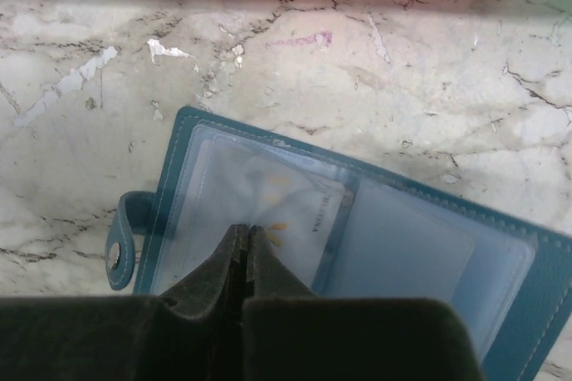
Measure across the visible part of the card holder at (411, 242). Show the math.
Real size ≈ 19.2 cm
Edge pixels: (135, 192), (563, 325)
Size in pixels = √((563 - 135)² + (325 - 192)²) = 448 px
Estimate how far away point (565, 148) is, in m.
0.141
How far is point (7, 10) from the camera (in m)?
0.154
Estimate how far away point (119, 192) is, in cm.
16.4
